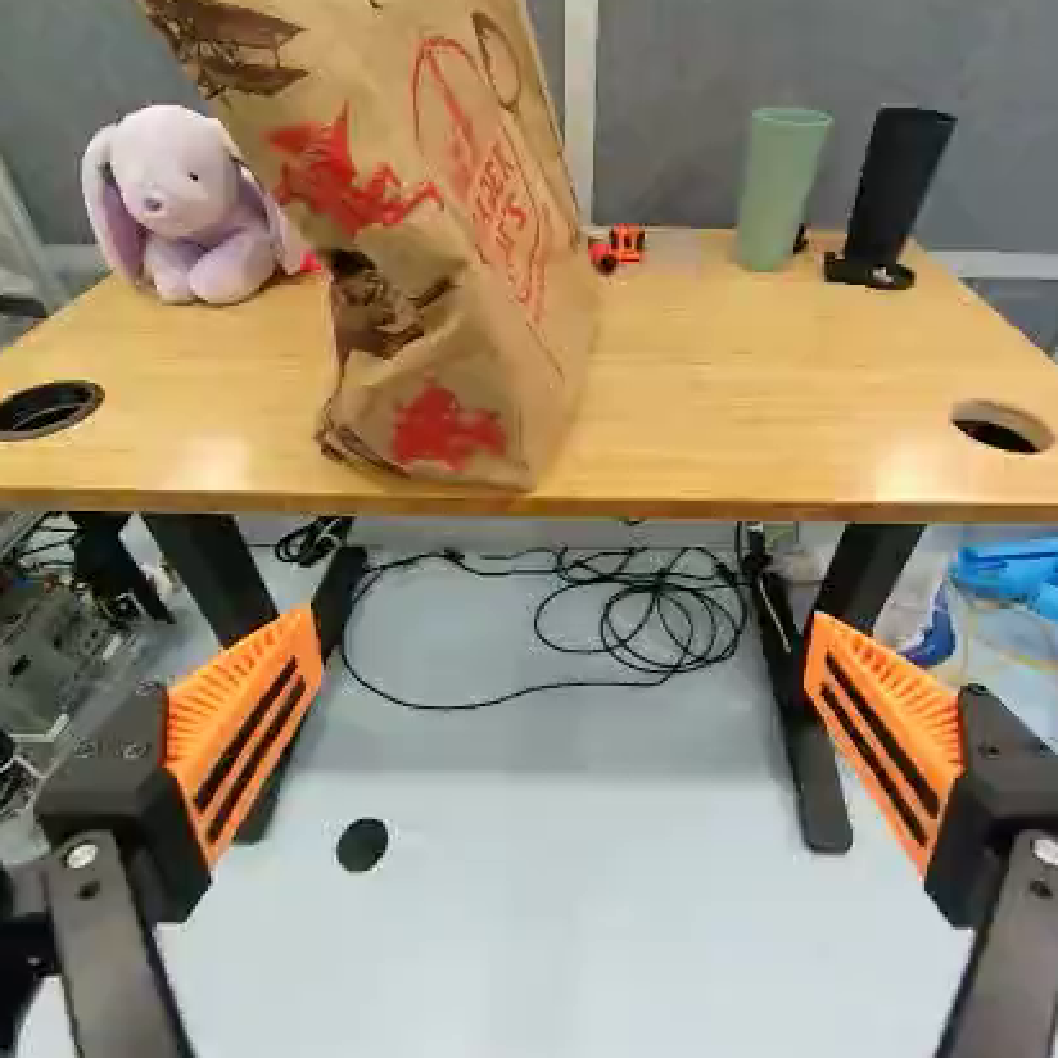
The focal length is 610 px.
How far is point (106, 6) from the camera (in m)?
0.767
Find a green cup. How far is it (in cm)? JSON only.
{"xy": [779, 188], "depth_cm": 71.6}
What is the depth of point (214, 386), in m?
0.560
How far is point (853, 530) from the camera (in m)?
0.812
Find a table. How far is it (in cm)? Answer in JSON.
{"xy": [753, 450], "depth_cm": 49.8}
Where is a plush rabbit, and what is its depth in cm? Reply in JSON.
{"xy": [183, 209], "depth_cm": 62.3}
